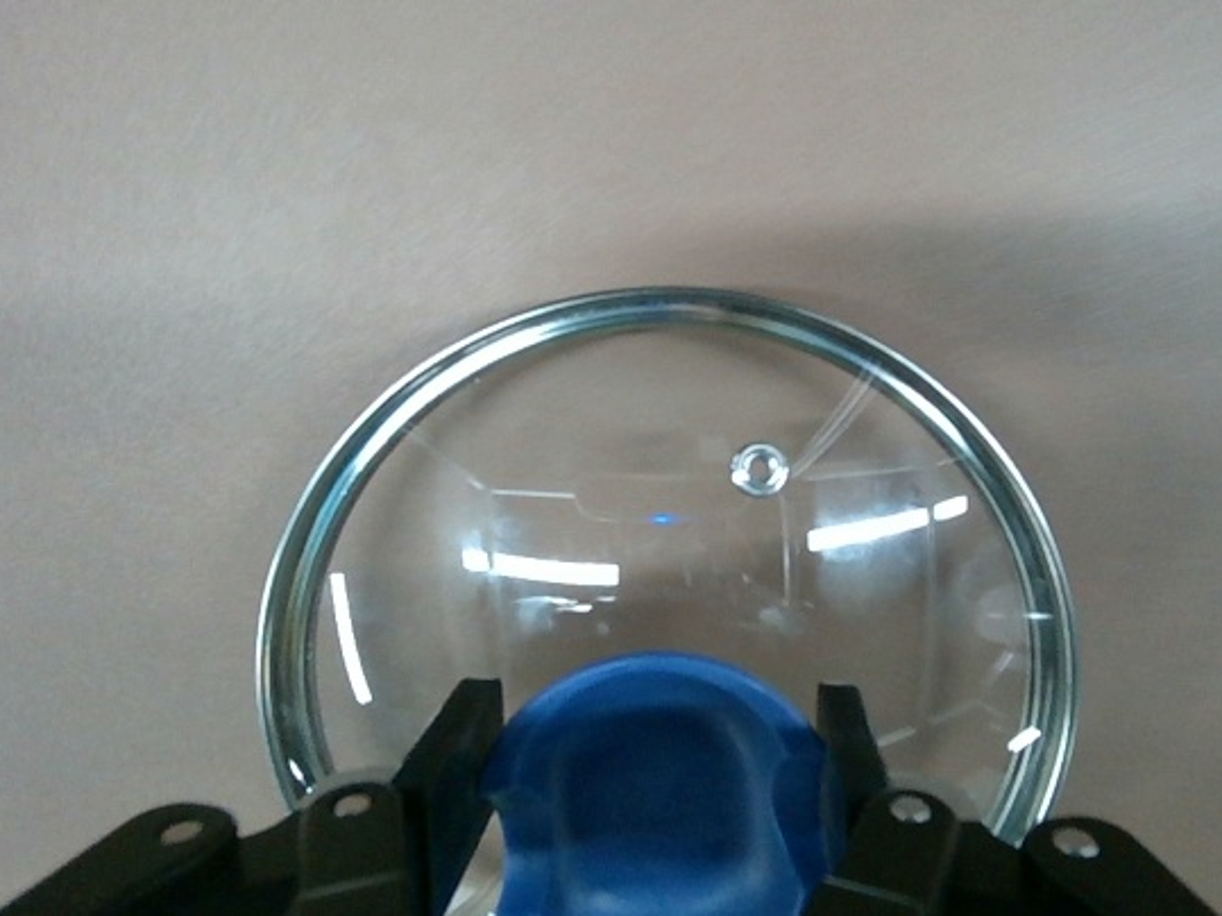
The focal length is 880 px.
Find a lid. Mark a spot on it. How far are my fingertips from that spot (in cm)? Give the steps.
Where the fingertips would meet: pixel (657, 759), depth ≈ 16.4 cm
Lid: pixel (701, 472), depth ≈ 19.4 cm
Ahead = object depth - fingertip depth = 19.4 - 16.4 = 3.0 cm
Right of the fingertips ≈ 0.8 cm
Down from the fingertips ≈ -5.2 cm
Total distance = √(ahead² + right² + down²) = √(3.0² + 0.8² + (-5.2)²) = 6.1 cm
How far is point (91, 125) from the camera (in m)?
0.188
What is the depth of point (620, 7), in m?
0.188
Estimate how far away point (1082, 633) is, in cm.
21.4
